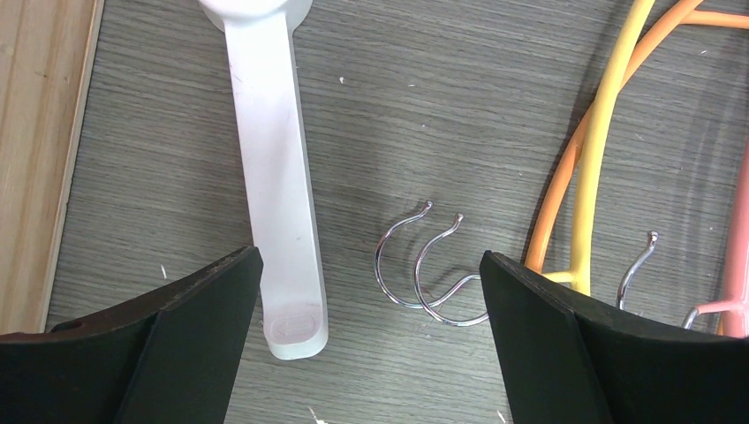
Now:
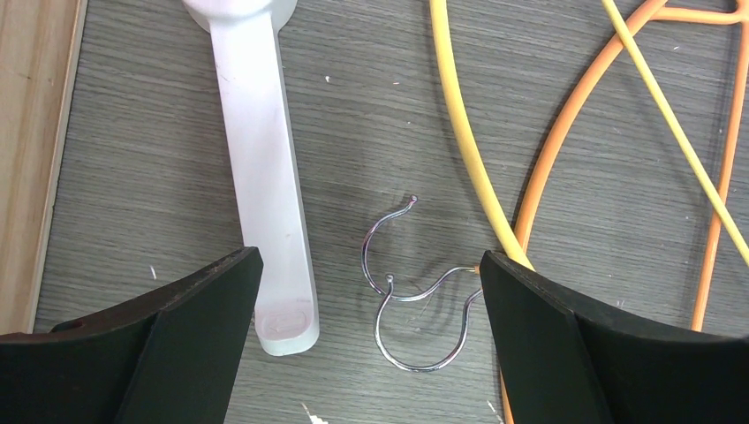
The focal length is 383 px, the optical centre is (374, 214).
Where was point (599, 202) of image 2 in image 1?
[618, 211]
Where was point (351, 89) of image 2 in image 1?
[366, 91]
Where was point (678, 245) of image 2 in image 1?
[701, 256]
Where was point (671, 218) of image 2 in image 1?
[694, 229]
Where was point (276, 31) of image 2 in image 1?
[291, 31]
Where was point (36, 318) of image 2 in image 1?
[49, 314]
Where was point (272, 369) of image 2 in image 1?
[280, 372]
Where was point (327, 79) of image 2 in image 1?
[341, 80]
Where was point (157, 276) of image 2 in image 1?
[167, 276]
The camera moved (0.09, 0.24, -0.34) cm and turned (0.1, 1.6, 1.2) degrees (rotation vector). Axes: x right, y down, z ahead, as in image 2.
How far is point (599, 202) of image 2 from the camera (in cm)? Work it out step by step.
Same point in image 1: (618, 211)
Lens distortion: small
Without the rotation = (618, 211) rotated by (-0.1, -1.6, -1.2) degrees = (603, 207)
Disparity in y = 207 - 202 = 5 px, too small to triangulate
Depth by eye ≈ 21.5 cm
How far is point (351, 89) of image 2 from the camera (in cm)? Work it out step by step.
Same point in image 1: (366, 91)
Lens distortion: small
Without the rotation = (366, 91) rotated by (-0.1, -1.6, -1.2) degrees = (353, 92)
Disparity in y = 92 - 89 = 3 px, too small to triangulate
Depth by eye ≈ 20.3 cm
